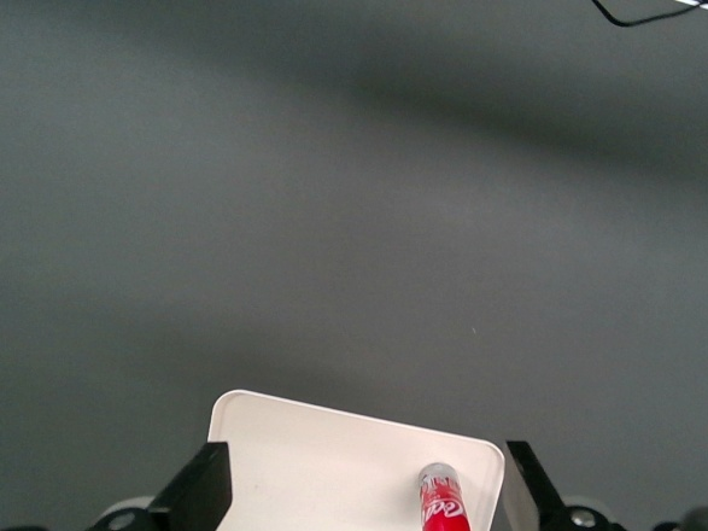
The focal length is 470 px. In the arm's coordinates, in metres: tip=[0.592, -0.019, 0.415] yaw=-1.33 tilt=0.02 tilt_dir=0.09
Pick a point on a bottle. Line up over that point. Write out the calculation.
Bottle: pixel (443, 513)
Spot straight below the gripper: (384, 297)
Offset right in the picture: about 0.058 m
Offset up in the picture: about -0.213 m
Picture right, in the arm's axes = (cos(yaw), sin(yaw)) = (cos(-1.33), sin(-1.33)) = (0.238, -0.971)
Picture up, in the arm's axes = (-sin(yaw), cos(yaw)) = (0.971, 0.238)
Move = offset right * picture right + offset up * picture up = 0.058 * (0.238, -0.971) + (-0.213) * (0.971, 0.238) = (-0.193, -0.107) m
New position = tip + move = (0.592, -0.019) + (-0.193, -0.107) = (0.399, -0.126) m
Length of the move = sqrt((-0.193)^2 + (-0.107)^2) = 0.221 m
Already lined up (within 0.02 m)? 0.221 >= 0.02, so no
